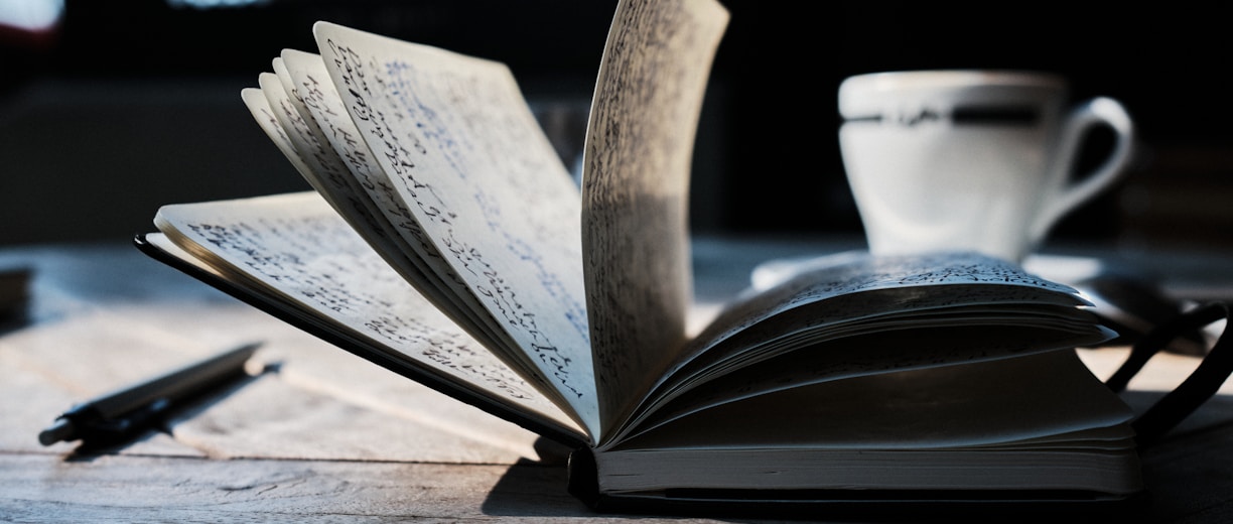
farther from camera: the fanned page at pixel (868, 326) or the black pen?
the black pen
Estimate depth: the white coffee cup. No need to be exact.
50 centimetres
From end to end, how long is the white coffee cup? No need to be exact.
12 centimetres
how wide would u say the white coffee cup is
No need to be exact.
7 centimetres
